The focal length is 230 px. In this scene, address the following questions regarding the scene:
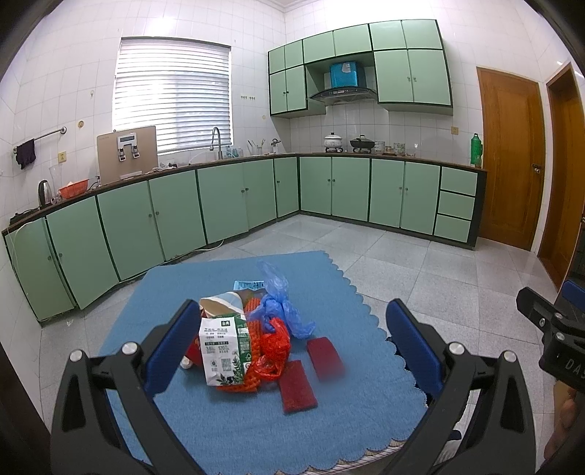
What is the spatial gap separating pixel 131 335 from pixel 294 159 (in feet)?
8.603

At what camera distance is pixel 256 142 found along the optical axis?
277.4 centimetres

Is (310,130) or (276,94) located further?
(310,130)

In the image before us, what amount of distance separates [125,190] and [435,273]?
2.368m

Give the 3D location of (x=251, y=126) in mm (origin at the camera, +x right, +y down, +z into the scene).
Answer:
(-576, -1487, 2647)

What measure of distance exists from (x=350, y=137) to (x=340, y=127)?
0.211m

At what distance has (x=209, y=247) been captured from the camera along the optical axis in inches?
79.15

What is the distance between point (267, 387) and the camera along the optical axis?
282 mm

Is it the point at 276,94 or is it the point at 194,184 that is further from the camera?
the point at 276,94

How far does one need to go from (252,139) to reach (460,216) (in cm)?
260.6

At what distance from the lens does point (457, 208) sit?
170.7cm

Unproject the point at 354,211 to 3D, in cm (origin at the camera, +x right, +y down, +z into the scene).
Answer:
(66.6, -33.0, 246.0)

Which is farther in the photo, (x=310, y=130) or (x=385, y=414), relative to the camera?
(x=310, y=130)

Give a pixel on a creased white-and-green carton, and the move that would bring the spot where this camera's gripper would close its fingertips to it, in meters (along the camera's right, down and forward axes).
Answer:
[223, 351], offset (-0.097, 0.116, 0.138)

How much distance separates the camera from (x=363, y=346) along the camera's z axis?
1.133ft

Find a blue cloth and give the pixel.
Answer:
(227, 431)

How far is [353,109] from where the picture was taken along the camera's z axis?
2530mm

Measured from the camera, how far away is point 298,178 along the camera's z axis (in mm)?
2787

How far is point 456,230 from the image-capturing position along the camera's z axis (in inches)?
69.88
